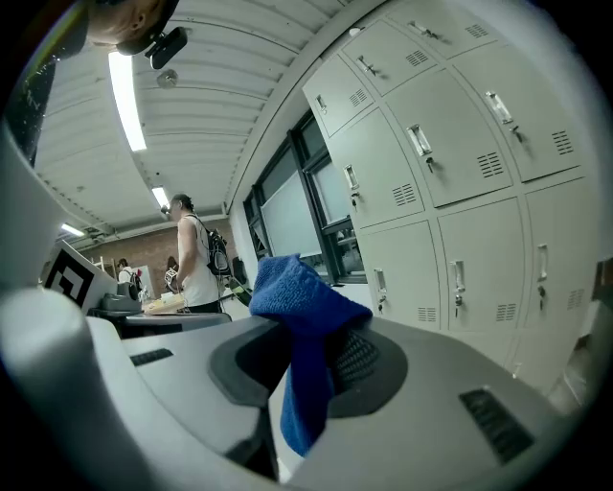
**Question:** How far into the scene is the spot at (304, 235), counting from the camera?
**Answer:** about 2175 millimetres

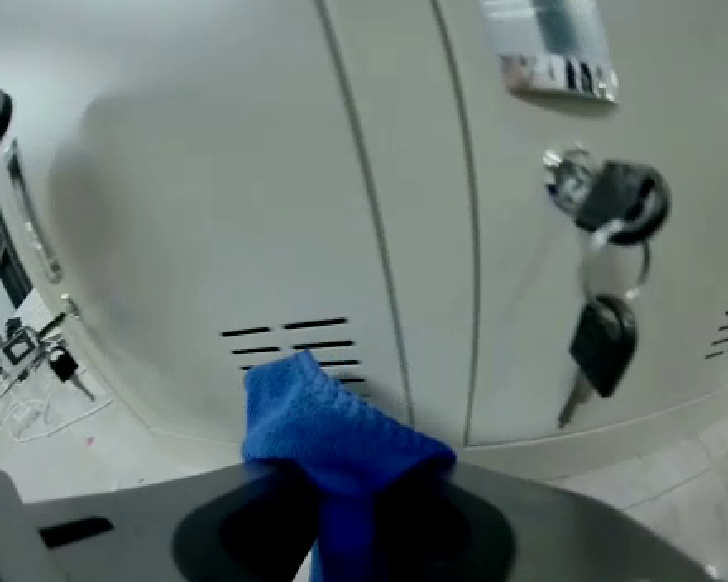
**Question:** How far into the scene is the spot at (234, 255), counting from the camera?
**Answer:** about 92 millimetres

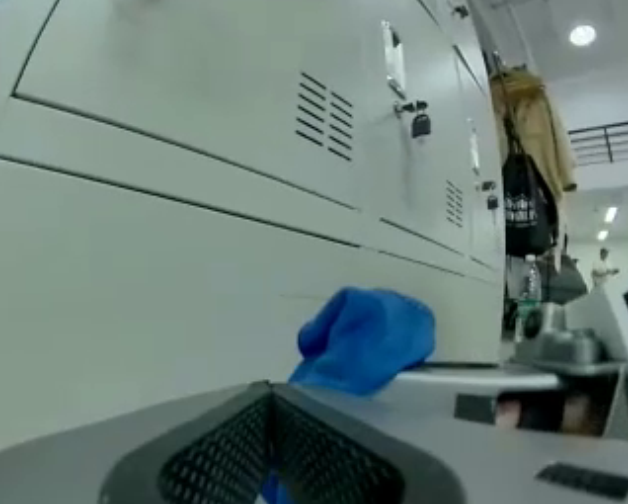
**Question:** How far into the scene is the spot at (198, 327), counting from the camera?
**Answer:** about 158 millimetres

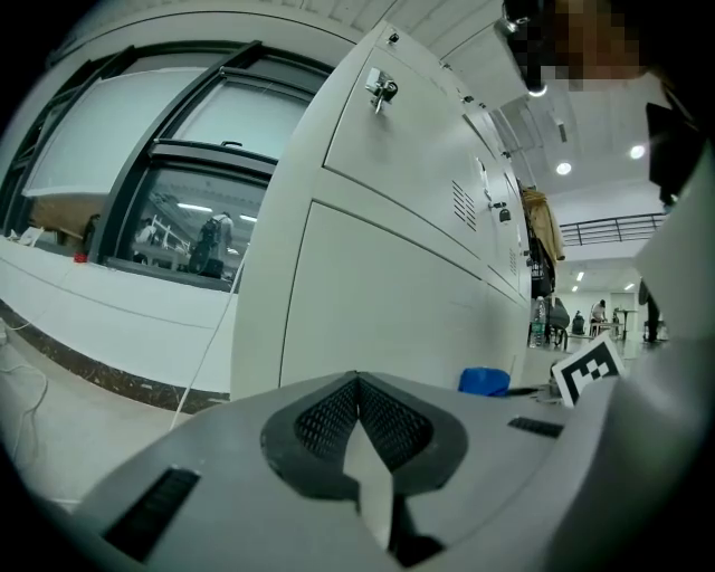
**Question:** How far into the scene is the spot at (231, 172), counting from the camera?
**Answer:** about 669 millimetres

